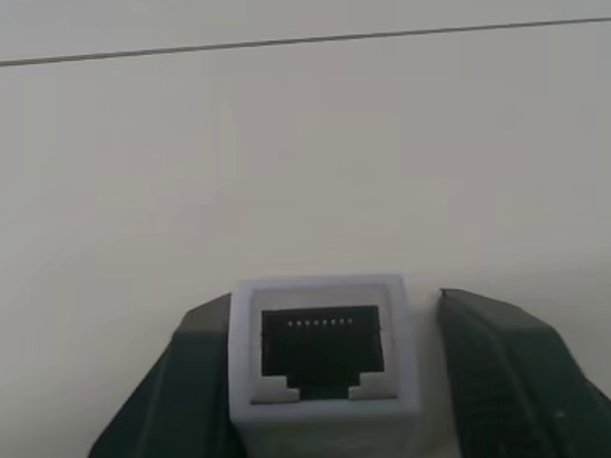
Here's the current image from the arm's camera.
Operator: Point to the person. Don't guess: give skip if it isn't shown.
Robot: skip
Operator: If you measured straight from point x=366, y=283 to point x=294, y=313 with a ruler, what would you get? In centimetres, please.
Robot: 1.0cm
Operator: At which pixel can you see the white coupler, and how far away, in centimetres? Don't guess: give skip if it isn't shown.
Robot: x=324, y=368, 7.5cm
